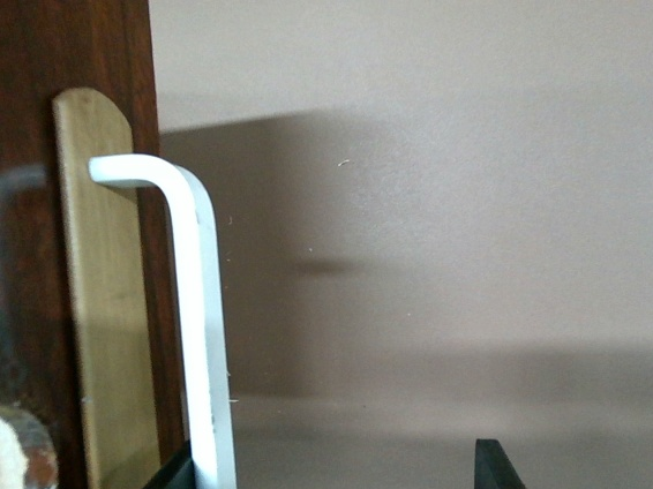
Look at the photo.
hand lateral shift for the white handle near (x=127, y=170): left by 0.059 metres
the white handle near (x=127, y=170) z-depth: 0.126 metres
